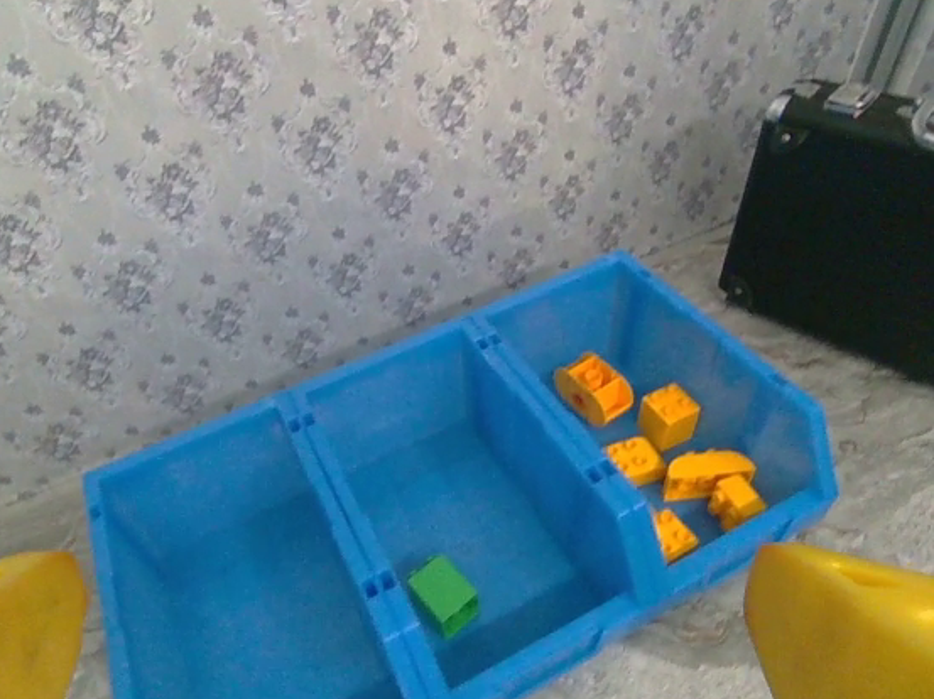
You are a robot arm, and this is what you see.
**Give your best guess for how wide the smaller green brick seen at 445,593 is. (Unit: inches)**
About 1.3 inches.

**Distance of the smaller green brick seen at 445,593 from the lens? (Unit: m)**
About 0.447 meters.

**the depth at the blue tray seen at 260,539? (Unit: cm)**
About 52.9 centimeters.

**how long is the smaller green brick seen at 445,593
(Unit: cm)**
About 4.9 centimeters.

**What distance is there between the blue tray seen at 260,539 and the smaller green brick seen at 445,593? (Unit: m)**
About 0.164 meters.

